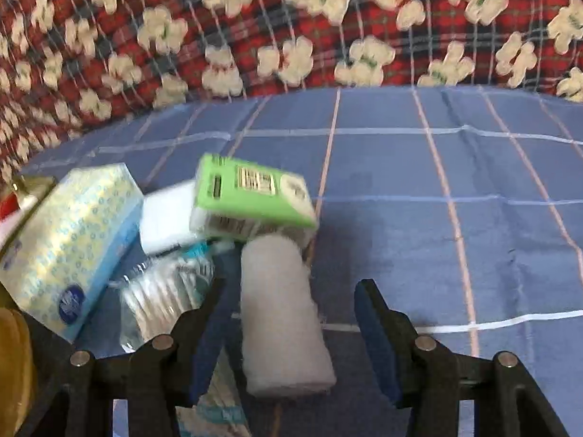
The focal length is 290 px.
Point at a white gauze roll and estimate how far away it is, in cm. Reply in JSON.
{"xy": [287, 358], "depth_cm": 10.4}
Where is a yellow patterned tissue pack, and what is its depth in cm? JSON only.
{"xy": [56, 269], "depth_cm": 13.8}
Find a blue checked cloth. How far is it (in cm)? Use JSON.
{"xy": [506, 218], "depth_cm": 15.5}
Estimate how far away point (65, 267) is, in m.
0.14
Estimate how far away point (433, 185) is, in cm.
19.1
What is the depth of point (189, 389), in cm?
6.0
